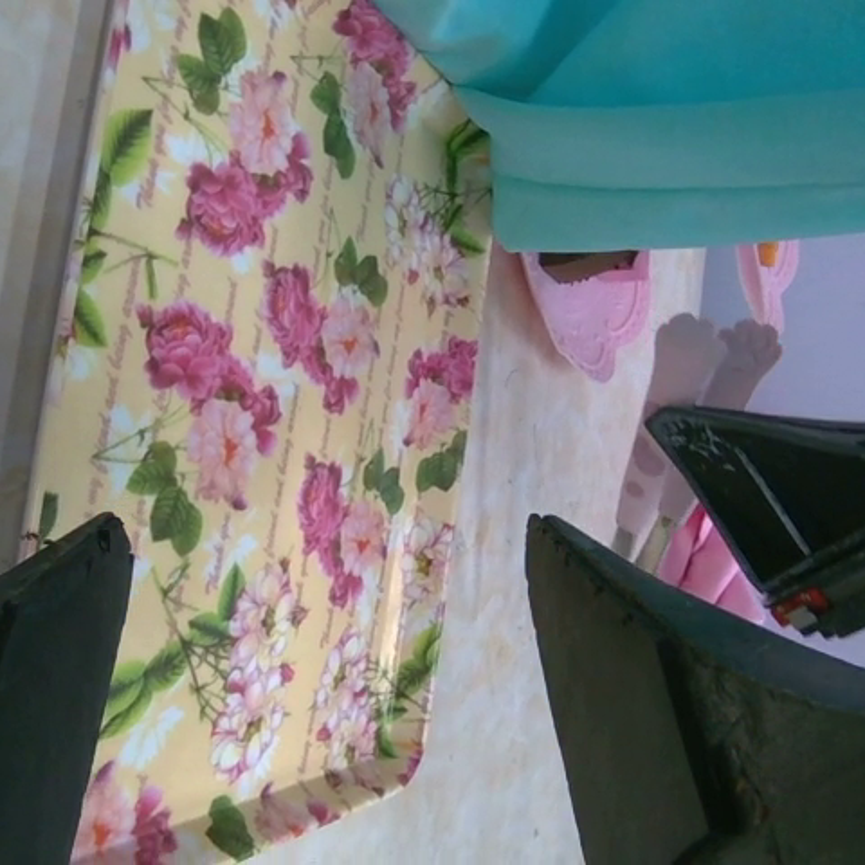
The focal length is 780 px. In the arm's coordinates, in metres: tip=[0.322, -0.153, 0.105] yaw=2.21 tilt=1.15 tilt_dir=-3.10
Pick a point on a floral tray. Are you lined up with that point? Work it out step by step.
Floral tray: pixel (264, 373)
Spot straight below the gripper: (60, 503)
Offset right in the image ≈ 0.075 m
Offset up in the image ≈ 0.038 m
Image right, in the arm's axes = (cos(yaw), sin(yaw)) = (cos(2.21), sin(2.21)) = (-0.597, 0.803)
Image up, in the arm's axes = (-sin(yaw), cos(yaw)) = (-0.803, -0.597)
Move = offset right × image right + offset up × image up = 0.075 × (-0.597, 0.803) + 0.038 × (-0.803, -0.597) = (-0.075, 0.038) m
New position = tip + move = (0.322, -0.153) + (-0.075, 0.038) = (0.247, -0.115) m
Distance to move = √((-0.075)² + 0.038²) = 0.084 m
Lined up (within 0.02 m)? 0.084 ≥ 0.02, so no
